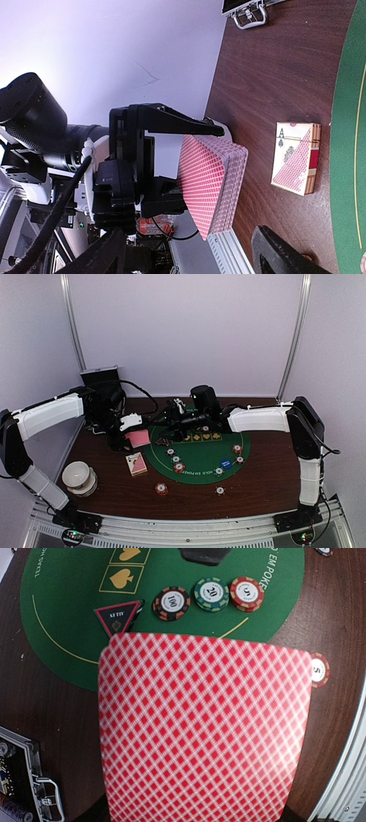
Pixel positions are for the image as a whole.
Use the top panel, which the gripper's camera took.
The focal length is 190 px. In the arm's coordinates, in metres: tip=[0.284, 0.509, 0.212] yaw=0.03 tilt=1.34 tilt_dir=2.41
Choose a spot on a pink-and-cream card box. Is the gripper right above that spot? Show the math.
Pink-and-cream card box: at (296, 157)
Spot straight below the gripper: (355, 199)
Error right in the picture: about -0.066 m
Error up in the picture: about 0.064 m
Picture right, in the arm's axes = (cos(yaw), sin(yaw)) = (cos(0.03), sin(0.03)) = (1.000, 0.030)
Picture up, in the arm's axes = (-sin(yaw), cos(yaw)) = (-0.030, 1.000)
Move = error right * picture right + error up * picture up = -0.066 * (1.000, 0.030) + 0.064 * (-0.030, 1.000) = (-0.068, 0.062) m
Target = tip + move = (0.284, 0.509) + (-0.068, 0.062) = (0.216, 0.571) m
Length of the move = sqrt((-0.068)^2 + 0.062^2) = 0.092 m
Lined up (within 0.02 m)? 0.092 >= 0.02, so no
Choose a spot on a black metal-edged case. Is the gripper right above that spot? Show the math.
Black metal-edged case: at (249, 14)
Spot straight below the gripper: (355, 199)
Error right in the picture: about -0.075 m
Error up in the picture: about 0.344 m
Picture right, in the arm's axes = (cos(yaw), sin(yaw)) = (cos(0.03), sin(0.03)) = (1.000, 0.030)
Picture up, in the arm's axes = (-sin(yaw), cos(yaw)) = (-0.030, 1.000)
Move = error right * picture right + error up * picture up = -0.075 * (1.000, 0.030) + 0.344 * (-0.030, 1.000) = (-0.085, 0.342) m
Target = tip + move = (0.284, 0.509) + (-0.085, 0.342) = (0.199, 0.851) m
Length of the move = sqrt((-0.085)^2 + 0.342^2) = 0.352 m
Lined up (within 0.02 m)? 0.352 >= 0.02, so no
